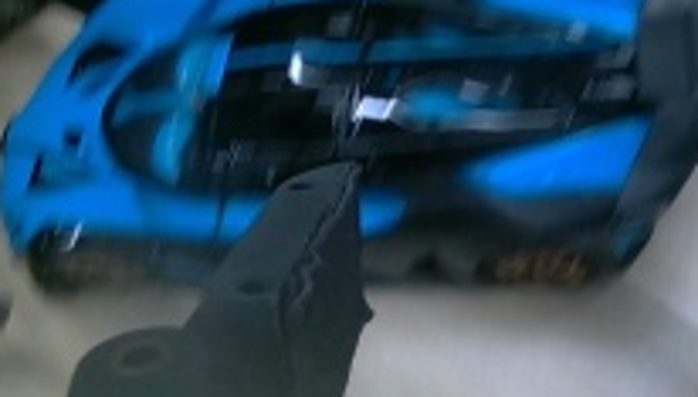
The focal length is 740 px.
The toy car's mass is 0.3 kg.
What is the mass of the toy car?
The mass of the toy car is 0.3 kg.
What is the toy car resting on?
A pale surface
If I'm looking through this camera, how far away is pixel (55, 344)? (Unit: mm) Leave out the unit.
169
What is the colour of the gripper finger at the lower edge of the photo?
Dark grey
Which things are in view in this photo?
A toy car, a gripper finger and a pale surface
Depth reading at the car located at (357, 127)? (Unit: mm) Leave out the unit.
136
